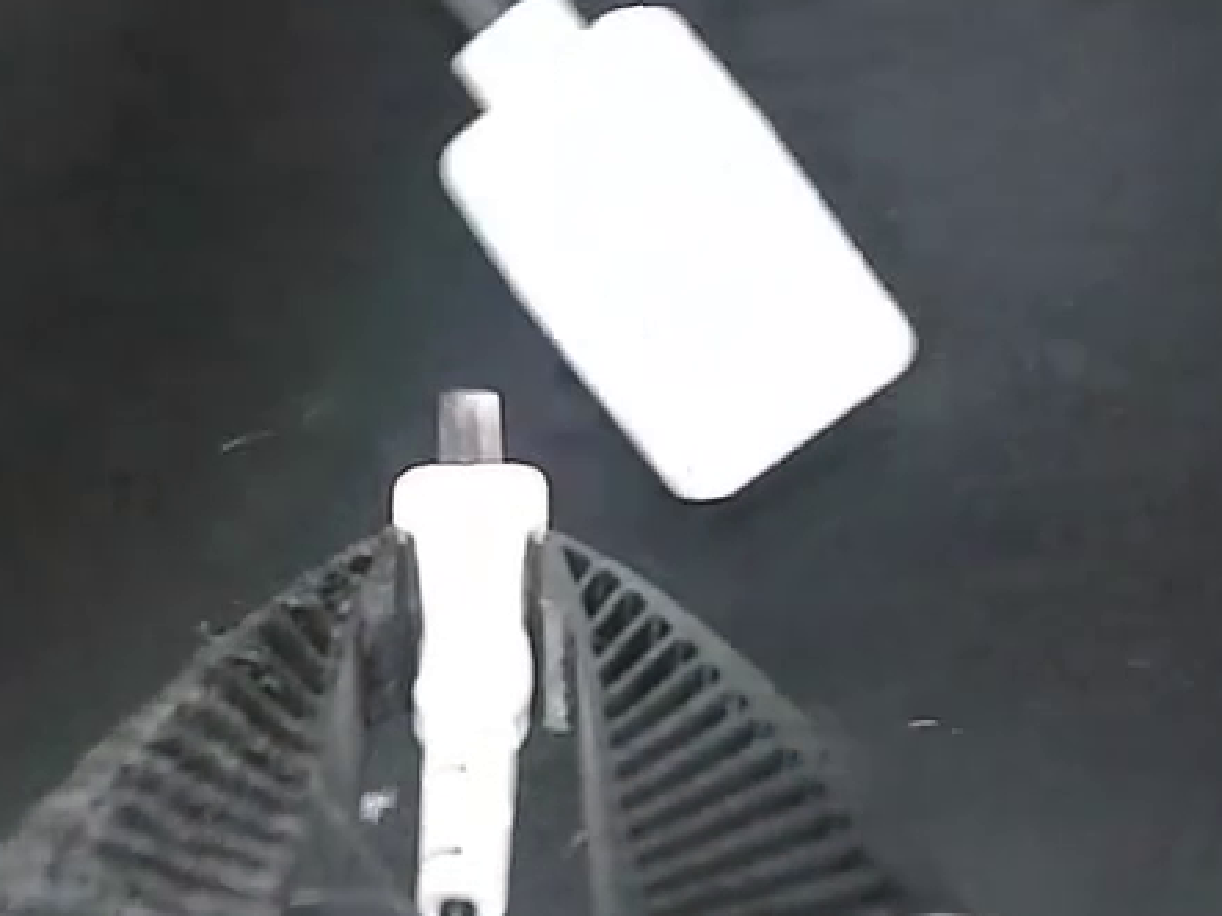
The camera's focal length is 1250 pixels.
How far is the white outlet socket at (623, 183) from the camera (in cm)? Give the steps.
Physical span ≈ 6.0 cm
Edges: (502, 14), (807, 440)
Span in the image = √((807 − 502)² + (440 − 14)²) = 524 px
Distance from the camera = focal length × physical span ÷ span in the image = 1250 × 6.0 ÷ 524 = 14.3 cm
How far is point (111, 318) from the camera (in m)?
0.154
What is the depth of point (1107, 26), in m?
0.150
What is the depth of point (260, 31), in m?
0.147
